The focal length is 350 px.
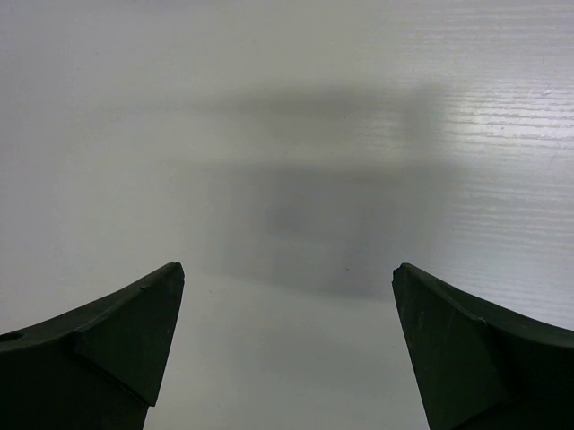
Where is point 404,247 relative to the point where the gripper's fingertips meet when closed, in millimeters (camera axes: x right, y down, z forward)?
(75, -3, 81)

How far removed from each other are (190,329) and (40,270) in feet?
0.589

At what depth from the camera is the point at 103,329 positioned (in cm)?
8.6

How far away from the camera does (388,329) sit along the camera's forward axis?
24.8 cm

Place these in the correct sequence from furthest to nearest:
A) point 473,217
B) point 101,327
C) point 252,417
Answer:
point 252,417, point 473,217, point 101,327

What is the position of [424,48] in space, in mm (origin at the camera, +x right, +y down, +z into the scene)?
(74, -97, 198)

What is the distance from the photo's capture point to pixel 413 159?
8.44 inches

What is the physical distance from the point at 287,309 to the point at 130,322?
0.592 feet

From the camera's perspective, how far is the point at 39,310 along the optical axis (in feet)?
1.224

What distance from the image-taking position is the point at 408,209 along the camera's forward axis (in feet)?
0.731

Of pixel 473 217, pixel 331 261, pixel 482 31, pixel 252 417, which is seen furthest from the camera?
pixel 252 417

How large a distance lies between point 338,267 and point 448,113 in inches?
4.74

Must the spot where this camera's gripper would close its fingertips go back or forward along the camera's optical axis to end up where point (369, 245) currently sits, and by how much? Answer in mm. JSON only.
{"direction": "forward", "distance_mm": 88}

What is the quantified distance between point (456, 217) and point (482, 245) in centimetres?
2.4

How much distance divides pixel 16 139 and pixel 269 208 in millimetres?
255

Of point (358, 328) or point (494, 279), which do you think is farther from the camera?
point (358, 328)

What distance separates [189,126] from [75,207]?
14.6 centimetres

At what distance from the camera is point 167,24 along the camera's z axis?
0.245m

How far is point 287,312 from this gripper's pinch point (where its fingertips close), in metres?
0.132

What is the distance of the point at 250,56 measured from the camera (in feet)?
0.758

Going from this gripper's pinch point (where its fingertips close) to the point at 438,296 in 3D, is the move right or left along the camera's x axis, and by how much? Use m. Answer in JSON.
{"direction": "right", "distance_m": 0.046}

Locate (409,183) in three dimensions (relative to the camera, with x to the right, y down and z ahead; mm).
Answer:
(72, -23, 219)

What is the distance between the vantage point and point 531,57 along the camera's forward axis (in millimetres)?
183

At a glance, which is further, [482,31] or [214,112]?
[214,112]

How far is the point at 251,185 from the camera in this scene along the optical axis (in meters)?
0.254

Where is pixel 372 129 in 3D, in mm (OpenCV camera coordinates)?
(49, -56, 218)

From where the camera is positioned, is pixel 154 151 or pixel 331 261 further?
pixel 154 151
